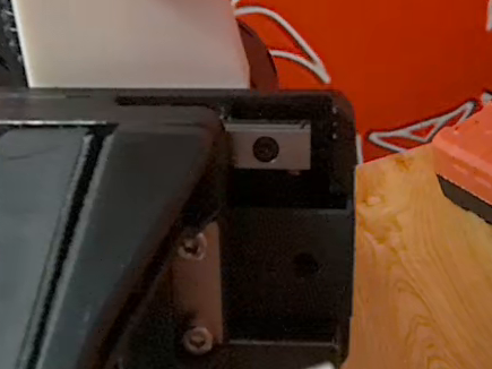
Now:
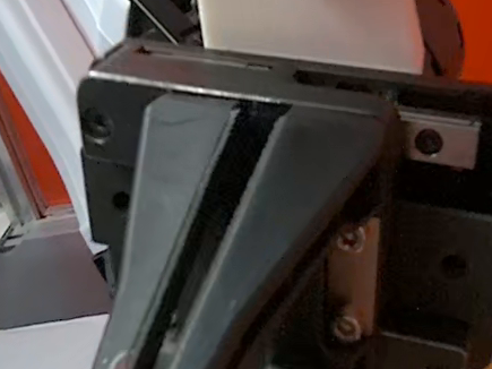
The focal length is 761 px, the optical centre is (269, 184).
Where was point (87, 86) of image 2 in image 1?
moved
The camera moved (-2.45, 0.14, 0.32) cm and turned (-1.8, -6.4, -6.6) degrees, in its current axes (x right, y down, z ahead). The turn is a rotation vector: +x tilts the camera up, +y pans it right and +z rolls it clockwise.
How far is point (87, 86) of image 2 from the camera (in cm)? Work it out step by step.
Same point in image 1: it moved, so can't triangulate
Depth by eye ~ 17.6 cm
